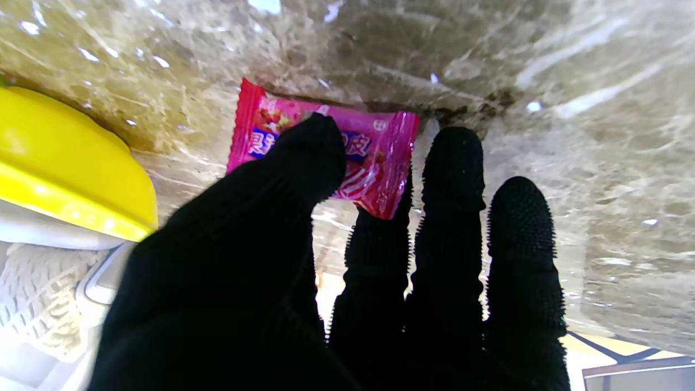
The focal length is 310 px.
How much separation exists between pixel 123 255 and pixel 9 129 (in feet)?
1.476

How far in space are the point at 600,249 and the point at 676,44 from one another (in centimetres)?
12.9

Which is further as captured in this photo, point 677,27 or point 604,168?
point 604,168

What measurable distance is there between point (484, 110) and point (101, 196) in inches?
6.68

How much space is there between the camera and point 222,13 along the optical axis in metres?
0.088

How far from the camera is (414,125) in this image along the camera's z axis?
0.104 metres

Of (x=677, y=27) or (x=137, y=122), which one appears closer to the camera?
(x=677, y=27)

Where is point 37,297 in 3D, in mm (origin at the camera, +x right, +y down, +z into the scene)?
(-490, 161, 472)

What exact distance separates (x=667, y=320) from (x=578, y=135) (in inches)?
10.48

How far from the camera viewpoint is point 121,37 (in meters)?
0.106

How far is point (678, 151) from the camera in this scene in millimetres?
90

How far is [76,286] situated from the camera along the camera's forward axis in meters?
0.482

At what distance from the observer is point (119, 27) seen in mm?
102

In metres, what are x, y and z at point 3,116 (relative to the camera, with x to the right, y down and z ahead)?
(-0.150, -0.034, 0.131)

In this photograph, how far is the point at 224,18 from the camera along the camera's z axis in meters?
0.089

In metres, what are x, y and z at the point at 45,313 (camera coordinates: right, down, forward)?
(-0.458, 0.178, 0.453)

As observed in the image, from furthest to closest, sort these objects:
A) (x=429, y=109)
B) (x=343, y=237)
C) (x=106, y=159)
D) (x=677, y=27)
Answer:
(x=343, y=237), (x=106, y=159), (x=429, y=109), (x=677, y=27)

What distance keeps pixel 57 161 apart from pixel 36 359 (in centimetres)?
48.4

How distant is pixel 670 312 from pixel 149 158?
0.395 meters

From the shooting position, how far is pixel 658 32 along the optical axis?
0.064 meters

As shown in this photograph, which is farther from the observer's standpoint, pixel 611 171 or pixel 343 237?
pixel 343 237

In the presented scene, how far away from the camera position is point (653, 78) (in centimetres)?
7.3

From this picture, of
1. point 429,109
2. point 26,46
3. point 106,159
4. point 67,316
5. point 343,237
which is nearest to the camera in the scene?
point 429,109
